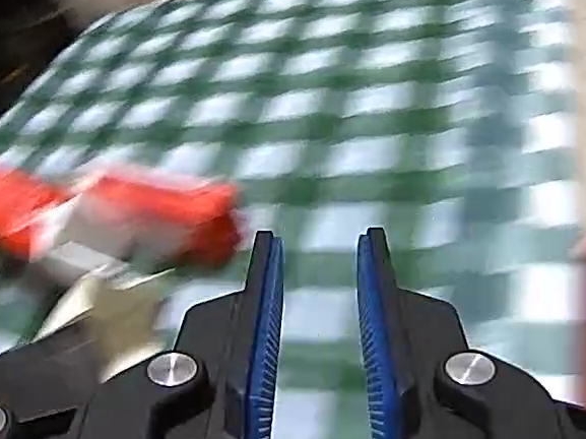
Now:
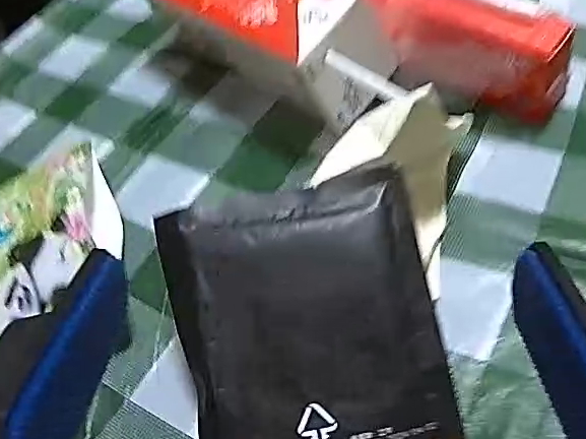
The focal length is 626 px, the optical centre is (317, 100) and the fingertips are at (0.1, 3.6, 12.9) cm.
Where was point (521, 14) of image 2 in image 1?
[195, 190]
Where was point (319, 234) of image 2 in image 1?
[51, 369]
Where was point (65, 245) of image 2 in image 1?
out of view
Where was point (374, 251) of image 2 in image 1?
[84, 376]
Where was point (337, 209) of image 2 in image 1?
[61, 352]
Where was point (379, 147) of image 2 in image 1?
[82, 309]
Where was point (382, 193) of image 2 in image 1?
[86, 338]
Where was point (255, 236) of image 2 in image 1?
[15, 374]
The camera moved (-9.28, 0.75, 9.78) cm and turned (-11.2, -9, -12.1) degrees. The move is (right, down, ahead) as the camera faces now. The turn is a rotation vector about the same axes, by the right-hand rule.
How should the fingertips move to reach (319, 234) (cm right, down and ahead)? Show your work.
Match in image 1: (51, 369)
Lens distortion: too large to triangulate
Depth by eye ≈ 16.2 cm
Right of the camera = (x - centre x) · depth / focal length = (319 - 317) · 16.2 / 626 = 0.1 cm
Down from the camera = (y - centre y) · depth / focal length = (234 - 100) · 16.2 / 626 = 3.5 cm
From the fingertips = (right, down, depth) - fingertips = (0.1, 3.5, 16.2) - (0.1, 3.6, 12.9) = (0.0, -0.1, 3.3) cm
Between the fingers? no
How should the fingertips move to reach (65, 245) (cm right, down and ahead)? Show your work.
Match in image 1: out of view, so can't triangulate
Depth by eye ≈ 19.4 cm
Right of the camera ≈ -8.5 cm
Down from the camera ≈ 4.9 cm
From the fingertips = (right, down, depth) - fingertips = (-8.5, 4.9, 19.4) - (0.1, 3.6, 12.9) = (-8.6, 1.3, 6.5) cm
Between the fingers? no
